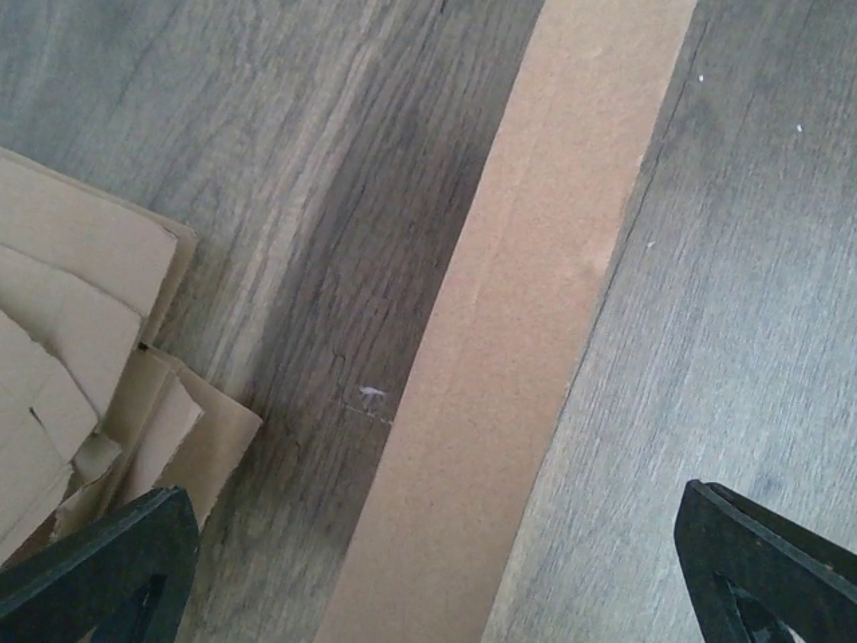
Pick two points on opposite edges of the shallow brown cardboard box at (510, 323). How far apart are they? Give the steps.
Real size ≈ 3.0 cm
Edge pixels: (437, 297), (580, 348)
Apparent size = √((580 − 437)² + (348 − 297)²) = 152 px
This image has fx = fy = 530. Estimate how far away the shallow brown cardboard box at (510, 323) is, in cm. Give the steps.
Depth = focal length × real size ÷ apparent size = 530 × 3.0 ÷ 152 = 10.5 cm
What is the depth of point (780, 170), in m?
0.235
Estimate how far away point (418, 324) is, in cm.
24.2
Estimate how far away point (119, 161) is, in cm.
26.6
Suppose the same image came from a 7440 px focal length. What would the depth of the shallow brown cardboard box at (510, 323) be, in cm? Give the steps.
Depth = focal length × real size ÷ apparent size = 7440 × 3.0 ÷ 152 = 146.8 cm
